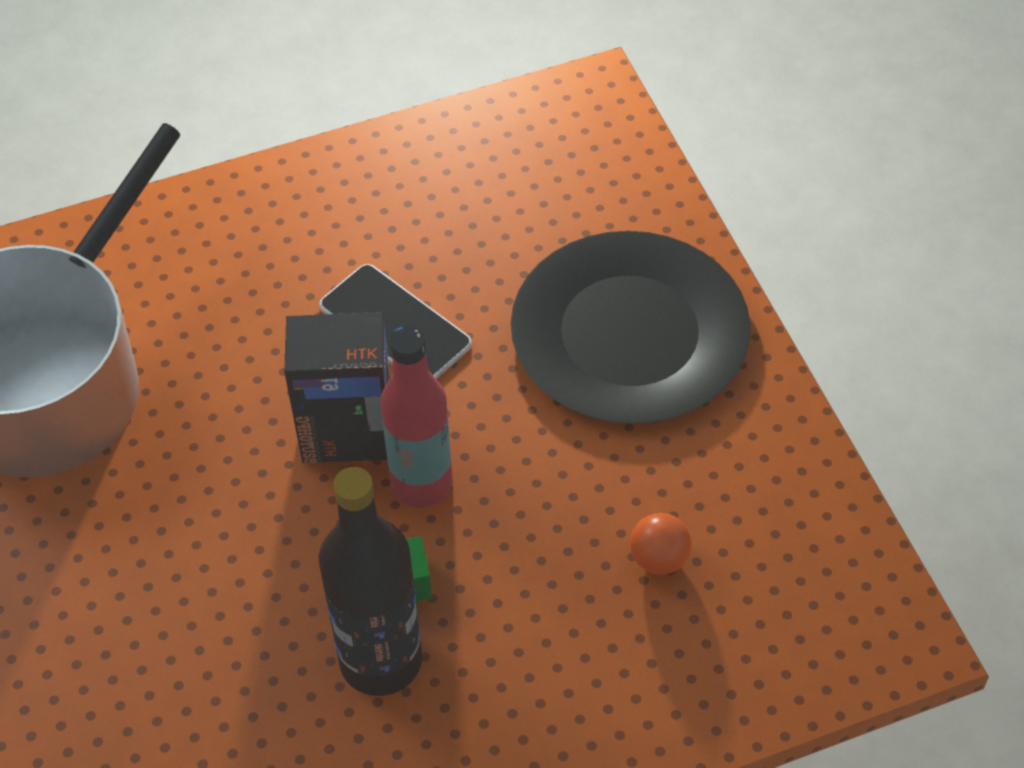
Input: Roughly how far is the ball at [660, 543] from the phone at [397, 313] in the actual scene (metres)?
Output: My estimate is 0.39 meters.
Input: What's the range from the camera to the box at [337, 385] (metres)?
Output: Depth: 1.71 meters.
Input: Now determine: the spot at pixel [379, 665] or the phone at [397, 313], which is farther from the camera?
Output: The phone at [397, 313] is deeper.
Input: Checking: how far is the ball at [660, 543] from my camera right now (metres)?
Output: It's roughly 1.70 meters from the lens.
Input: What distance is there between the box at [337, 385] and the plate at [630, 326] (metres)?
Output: approx 0.34 meters
